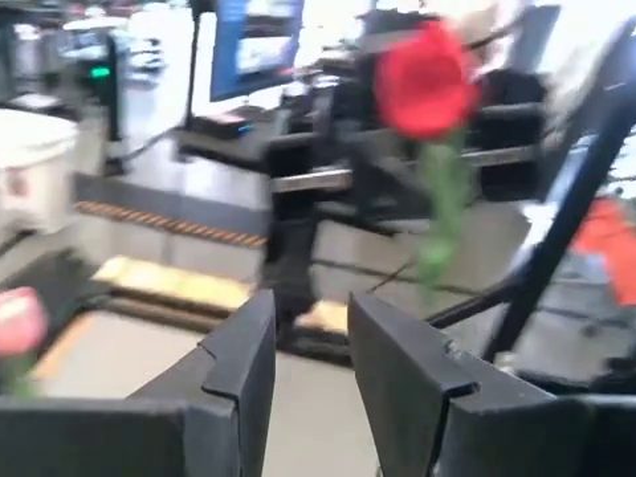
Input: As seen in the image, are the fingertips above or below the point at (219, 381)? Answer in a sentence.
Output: In the image, the fingertips are above the point at (219, 381).
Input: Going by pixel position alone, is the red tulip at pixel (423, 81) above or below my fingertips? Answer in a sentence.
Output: In the photo, the red tulip at pixel (423, 81) is above the fingertips.
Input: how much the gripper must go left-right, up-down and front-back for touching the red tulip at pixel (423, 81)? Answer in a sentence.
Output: In the end effector's own frame, reaching the red tulip at pixel (423, 81) takes a move of 5.3 centimeters right, 5.8 centimeters up and 9.7 centimeters forward.
